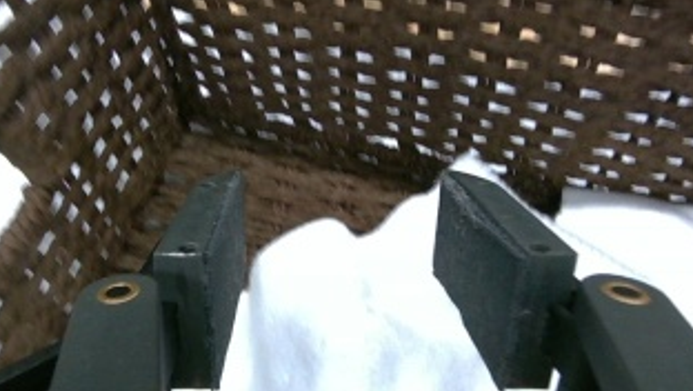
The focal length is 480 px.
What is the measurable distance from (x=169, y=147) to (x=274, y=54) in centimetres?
6.6

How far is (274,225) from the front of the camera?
0.674 feet

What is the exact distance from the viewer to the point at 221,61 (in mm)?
198

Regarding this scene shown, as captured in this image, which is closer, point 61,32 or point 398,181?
point 61,32

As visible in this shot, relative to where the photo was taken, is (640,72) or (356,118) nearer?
(640,72)

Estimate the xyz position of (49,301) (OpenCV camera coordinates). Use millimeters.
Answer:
(-97, 35, 149)

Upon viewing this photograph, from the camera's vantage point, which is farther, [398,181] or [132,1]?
[398,181]

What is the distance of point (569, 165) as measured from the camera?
20.4 centimetres

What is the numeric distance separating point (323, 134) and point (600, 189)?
0.120 metres

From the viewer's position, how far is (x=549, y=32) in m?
0.151

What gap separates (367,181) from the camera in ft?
0.721

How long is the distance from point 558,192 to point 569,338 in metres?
0.158

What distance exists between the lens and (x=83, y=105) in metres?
0.143

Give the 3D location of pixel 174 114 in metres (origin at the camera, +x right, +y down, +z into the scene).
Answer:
(-0.077, -0.036, 0.208)

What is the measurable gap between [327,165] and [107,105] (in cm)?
10.0

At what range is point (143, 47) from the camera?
17.0 centimetres

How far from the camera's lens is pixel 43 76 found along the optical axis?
0.125m

